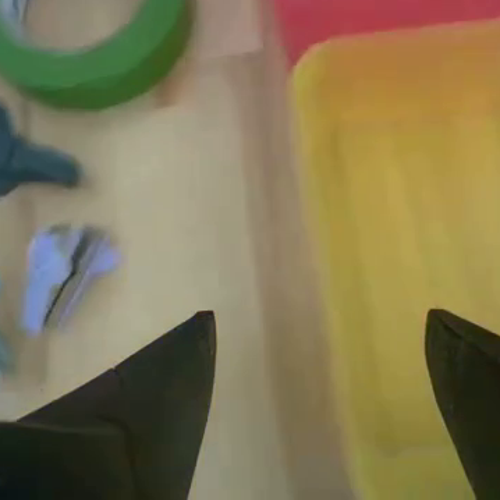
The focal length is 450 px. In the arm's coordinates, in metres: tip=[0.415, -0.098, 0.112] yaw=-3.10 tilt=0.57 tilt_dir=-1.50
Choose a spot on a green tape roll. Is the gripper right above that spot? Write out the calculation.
Green tape roll: at (92, 77)
Where the gripper would land: (306, 340)
Offset right in the image ≈ -0.107 m
Offset up in the image ≈ 0.127 m
Image right, in the arm's axes = (cos(yaw), sin(yaw)) = (cos(-3.10), sin(-3.10)) = (-0.999, -0.042)
Image up, in the arm's axes = (-sin(yaw), cos(yaw)) = (0.042, -0.999)
Move = offset right × image right + offset up × image up = -0.107 × (-0.999, -0.042) + 0.127 × (0.042, -0.999) = (0.112, -0.122) m
Target = tip + move = (0.415, -0.098) + (0.112, -0.122) = (0.527, -0.220) m
Distance to move = √(0.112² + (-0.122)²) = 0.166 m
Lined up (within 0.02 m)? 0.166 ≥ 0.02, so no
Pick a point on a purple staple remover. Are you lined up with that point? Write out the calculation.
Purple staple remover: at (73, 255)
Where the gripper would land: (306, 340)
Offset right in the image ≈ -0.111 m
Offset up in the image ≈ 0.038 m
Image right, in the arm's axes = (cos(yaw), sin(yaw)) = (cos(-3.10), sin(-3.10)) = (-0.999, -0.042)
Image up, in the arm's axes = (-sin(yaw), cos(yaw)) = (0.042, -0.999)
Move = offset right × image right + offset up × image up = -0.111 × (-0.999, -0.042) + 0.038 × (0.042, -0.999) = (0.112, -0.033) m
Target = tip + move = (0.415, -0.098) + (0.112, -0.033) = (0.527, -0.131) m
Distance to move = √(0.112² + (-0.033)²) = 0.117 m
Lined up (within 0.02 m)? 0.117 ≥ 0.02, so no
